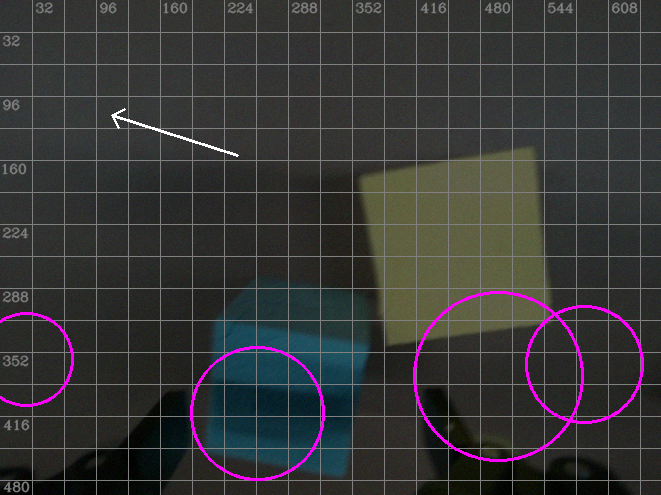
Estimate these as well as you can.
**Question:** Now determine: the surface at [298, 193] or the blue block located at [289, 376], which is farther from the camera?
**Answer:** the surface at [298, 193]

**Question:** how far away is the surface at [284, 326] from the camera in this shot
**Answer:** 15.4 centimeters

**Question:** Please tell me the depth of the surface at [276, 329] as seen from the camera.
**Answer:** 15.1 centimeters

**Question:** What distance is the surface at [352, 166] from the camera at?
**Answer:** 19.4 centimeters

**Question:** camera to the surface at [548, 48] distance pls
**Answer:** 17.6 centimeters

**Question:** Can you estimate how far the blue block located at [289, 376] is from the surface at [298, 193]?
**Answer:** 8.9 centimeters

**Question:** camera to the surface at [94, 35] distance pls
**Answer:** 19.1 centimeters

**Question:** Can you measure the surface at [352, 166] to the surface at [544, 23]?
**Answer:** 10.5 centimeters

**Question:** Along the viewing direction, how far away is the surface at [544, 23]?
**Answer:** 17.4 centimeters

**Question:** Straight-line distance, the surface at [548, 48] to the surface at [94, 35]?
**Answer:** 21.2 centimeters

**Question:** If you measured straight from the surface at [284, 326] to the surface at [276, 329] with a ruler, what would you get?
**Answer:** 0.4 centimeters

